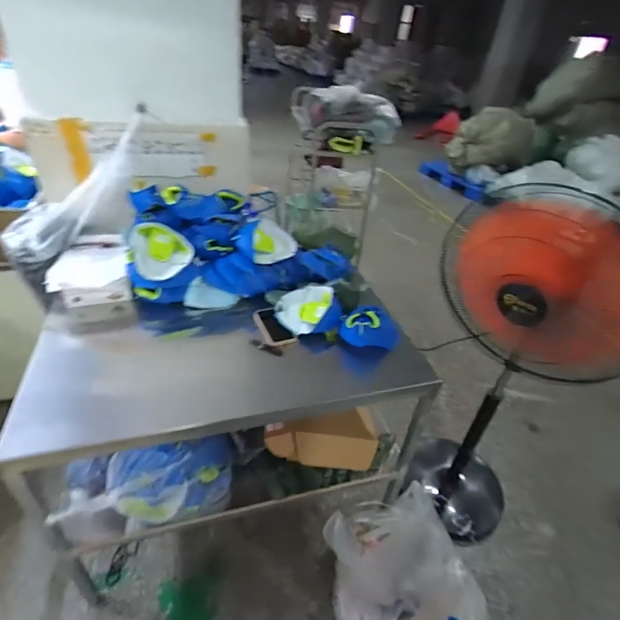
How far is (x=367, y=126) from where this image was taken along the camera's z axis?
1773 mm

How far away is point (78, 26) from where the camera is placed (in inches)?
49.04

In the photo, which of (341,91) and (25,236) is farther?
(341,91)

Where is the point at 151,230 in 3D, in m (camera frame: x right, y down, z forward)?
(-0.471, -0.235, 1.159)

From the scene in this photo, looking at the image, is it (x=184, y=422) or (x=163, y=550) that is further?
(x=184, y=422)

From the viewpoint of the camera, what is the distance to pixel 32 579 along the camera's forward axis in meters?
1.21

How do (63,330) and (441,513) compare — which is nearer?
(63,330)

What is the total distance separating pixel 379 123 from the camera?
1823mm

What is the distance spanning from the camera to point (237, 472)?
1.16 meters

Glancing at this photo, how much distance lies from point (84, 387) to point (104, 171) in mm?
712

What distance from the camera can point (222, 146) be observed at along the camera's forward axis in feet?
4.40

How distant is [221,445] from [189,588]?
52.7 centimetres

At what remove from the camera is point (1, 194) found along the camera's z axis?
4.899 feet

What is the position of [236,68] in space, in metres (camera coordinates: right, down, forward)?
(-0.245, -0.801, 1.294)

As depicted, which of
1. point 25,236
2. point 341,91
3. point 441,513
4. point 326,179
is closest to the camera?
point 25,236

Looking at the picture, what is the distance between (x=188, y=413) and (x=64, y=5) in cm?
140.5

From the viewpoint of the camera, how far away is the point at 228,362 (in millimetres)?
1468

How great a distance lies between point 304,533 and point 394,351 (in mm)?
698

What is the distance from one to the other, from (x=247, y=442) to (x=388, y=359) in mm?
528

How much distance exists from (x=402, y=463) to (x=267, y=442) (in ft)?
1.62

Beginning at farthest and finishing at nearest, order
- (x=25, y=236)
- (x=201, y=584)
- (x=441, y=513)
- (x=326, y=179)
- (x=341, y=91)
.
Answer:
(x=326, y=179)
(x=341, y=91)
(x=441, y=513)
(x=201, y=584)
(x=25, y=236)

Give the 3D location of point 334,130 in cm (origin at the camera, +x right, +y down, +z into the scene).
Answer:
(11.1, -82.4, 179.0)

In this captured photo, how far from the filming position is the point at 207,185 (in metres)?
1.41
